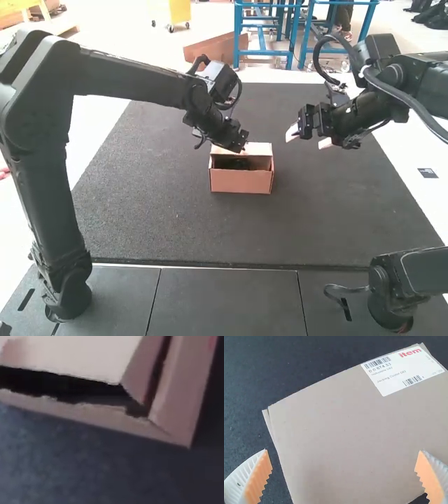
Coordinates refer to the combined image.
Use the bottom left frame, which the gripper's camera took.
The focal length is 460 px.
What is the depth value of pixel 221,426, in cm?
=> 32.8 centimeters
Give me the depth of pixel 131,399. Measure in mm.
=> 267 millimeters
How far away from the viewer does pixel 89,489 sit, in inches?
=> 13.9 inches
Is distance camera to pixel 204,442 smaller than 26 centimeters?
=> No
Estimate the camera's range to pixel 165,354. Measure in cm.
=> 26.4 centimeters
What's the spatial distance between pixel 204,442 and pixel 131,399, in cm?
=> 8.9 centimeters
